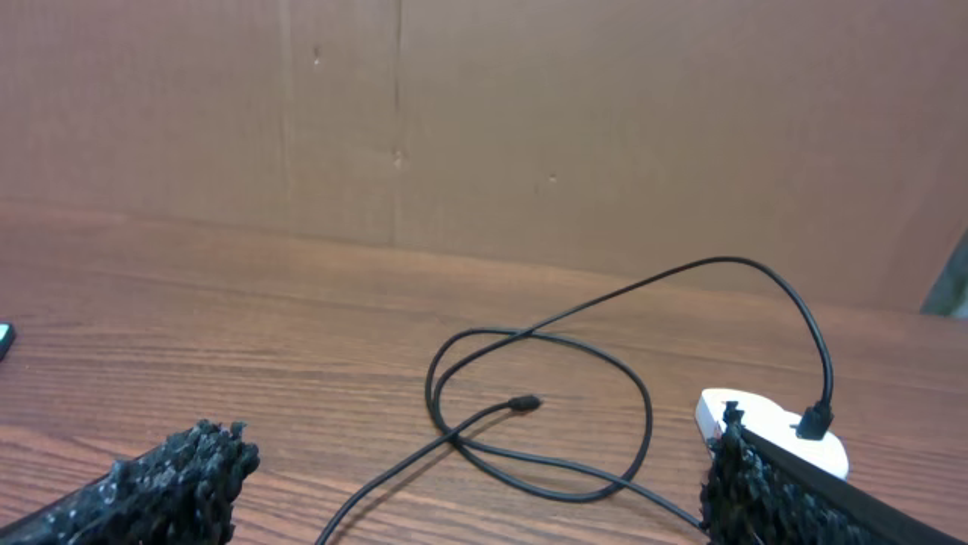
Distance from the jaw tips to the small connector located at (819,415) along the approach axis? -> Still 15.2 cm.
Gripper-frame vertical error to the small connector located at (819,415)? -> It's 12.3 cm down in the gripper's frame.
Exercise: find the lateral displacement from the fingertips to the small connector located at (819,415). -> Best guess: 19.7 cm right.
